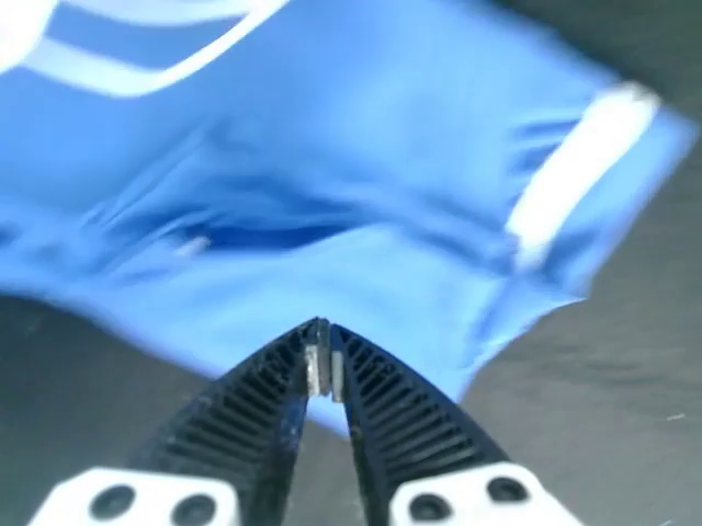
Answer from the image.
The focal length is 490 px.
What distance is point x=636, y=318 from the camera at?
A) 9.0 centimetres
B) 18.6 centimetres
B)
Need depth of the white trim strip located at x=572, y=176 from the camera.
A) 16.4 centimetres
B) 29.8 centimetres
A)
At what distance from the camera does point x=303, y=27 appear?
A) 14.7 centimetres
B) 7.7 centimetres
A)
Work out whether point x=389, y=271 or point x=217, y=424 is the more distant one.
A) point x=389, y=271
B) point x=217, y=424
A)
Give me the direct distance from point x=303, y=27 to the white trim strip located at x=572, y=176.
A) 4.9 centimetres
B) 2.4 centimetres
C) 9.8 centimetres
C)
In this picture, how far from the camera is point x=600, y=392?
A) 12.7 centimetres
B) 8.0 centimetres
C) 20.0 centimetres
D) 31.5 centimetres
C)
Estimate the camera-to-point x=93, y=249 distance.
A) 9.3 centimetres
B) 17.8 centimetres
B)
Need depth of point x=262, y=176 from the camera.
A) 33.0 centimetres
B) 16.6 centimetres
B)
